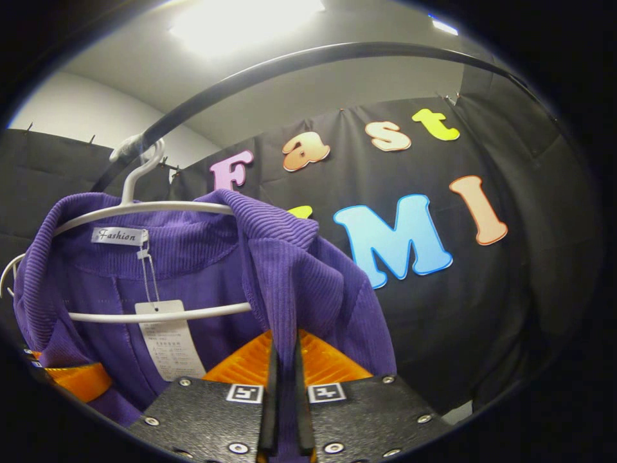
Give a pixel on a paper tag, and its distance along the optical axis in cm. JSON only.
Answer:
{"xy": [168, 341], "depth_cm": 11.3}

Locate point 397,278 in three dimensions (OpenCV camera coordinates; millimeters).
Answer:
(267, 153, 557)

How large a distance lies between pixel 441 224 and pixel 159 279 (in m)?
0.716

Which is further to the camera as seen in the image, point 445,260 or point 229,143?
point 229,143

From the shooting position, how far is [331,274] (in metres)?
0.139

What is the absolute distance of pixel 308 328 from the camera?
0.135m

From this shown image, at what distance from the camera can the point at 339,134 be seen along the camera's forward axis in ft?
2.815

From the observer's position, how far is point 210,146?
2.258 metres

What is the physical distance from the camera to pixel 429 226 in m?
0.582

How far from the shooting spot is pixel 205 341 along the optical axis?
0.427ft

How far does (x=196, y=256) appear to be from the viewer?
152mm

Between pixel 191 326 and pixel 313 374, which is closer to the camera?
pixel 313 374

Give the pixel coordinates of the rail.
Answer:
(284, 64)

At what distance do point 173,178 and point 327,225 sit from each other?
110.8cm

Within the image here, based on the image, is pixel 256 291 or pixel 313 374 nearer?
pixel 313 374

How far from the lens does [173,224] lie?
15.1 centimetres

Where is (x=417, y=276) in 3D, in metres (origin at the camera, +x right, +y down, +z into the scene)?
(0.329, 0.146, 0.542)

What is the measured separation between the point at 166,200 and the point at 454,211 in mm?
1456

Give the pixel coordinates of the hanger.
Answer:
(149, 207)

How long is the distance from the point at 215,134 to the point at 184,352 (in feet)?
8.937
